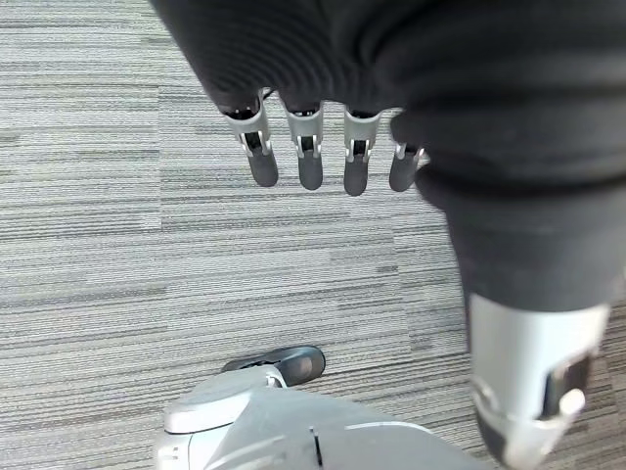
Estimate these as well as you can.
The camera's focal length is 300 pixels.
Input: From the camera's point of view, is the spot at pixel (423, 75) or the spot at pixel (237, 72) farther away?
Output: Checking the spot at pixel (237, 72) against the spot at pixel (423, 75), the farther from the camera turns out to be the spot at pixel (237, 72).
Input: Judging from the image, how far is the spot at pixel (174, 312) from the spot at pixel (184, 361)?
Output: distance from the spot at pixel (174, 312) to the spot at pixel (184, 361) is roughly 3.3 inches
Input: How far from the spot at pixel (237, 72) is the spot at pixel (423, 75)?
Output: The actual distance between the spot at pixel (423, 75) and the spot at pixel (237, 72) is close to 1.9 inches.
